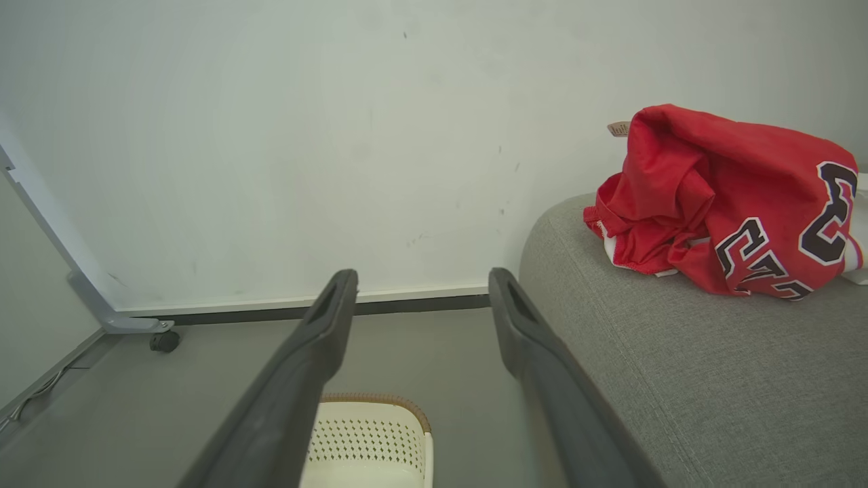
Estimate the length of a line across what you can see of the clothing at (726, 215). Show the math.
Actual size ≈ 14.0 cm
Edge pixels: (711, 292), (746, 123)
Apparent size = √((746 − 711)² + (292 − 123)²) = 173 px
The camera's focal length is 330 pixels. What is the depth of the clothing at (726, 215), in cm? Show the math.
Depth = focal length × actual size / apparent size = 330 × 14.0 / 173 = 26.7 cm
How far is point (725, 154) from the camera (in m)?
0.241
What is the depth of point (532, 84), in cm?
55.4
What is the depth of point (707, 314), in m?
0.266
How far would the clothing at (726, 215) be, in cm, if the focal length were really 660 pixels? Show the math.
Depth = focal length × actual size / apparent size = 660 × 14.0 / 173 = 53.4 cm
